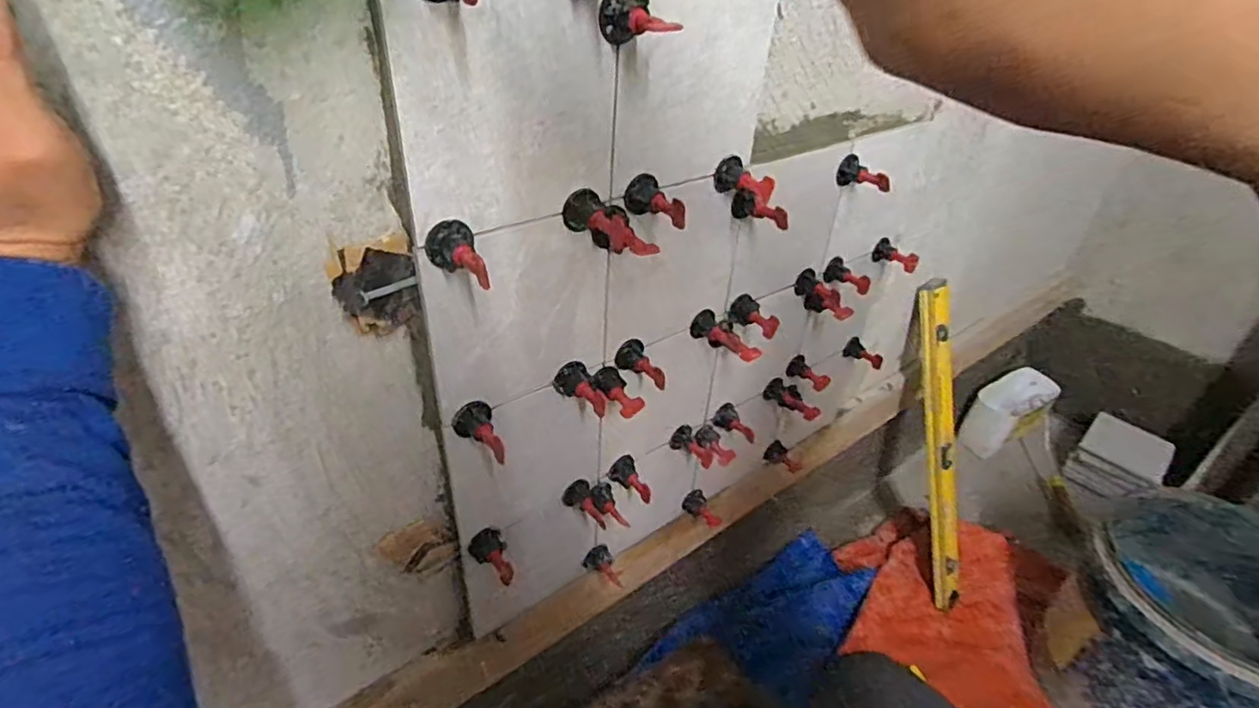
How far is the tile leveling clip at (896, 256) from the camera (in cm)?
75.8
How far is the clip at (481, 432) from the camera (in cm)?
47.0
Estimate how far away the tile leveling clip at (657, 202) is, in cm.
46.2
